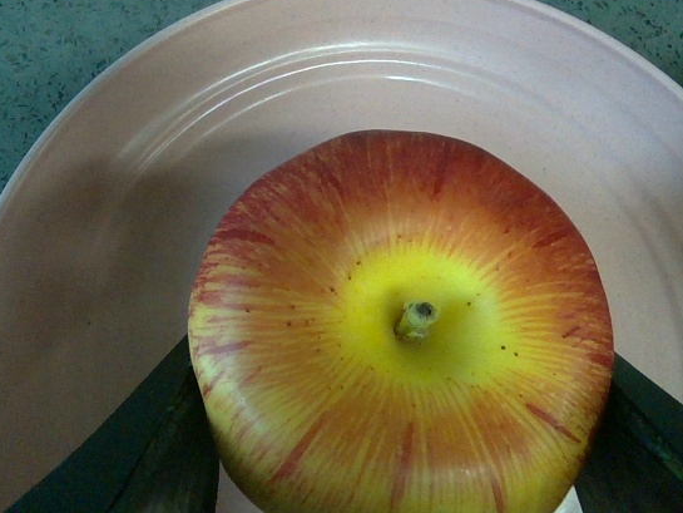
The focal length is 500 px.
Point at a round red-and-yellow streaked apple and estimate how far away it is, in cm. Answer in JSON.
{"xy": [401, 327], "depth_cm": 7.1}
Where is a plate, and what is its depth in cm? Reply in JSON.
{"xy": [70, 309], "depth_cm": 12.0}
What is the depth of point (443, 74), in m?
0.152
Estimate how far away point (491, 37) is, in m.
0.147
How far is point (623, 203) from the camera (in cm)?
13.6
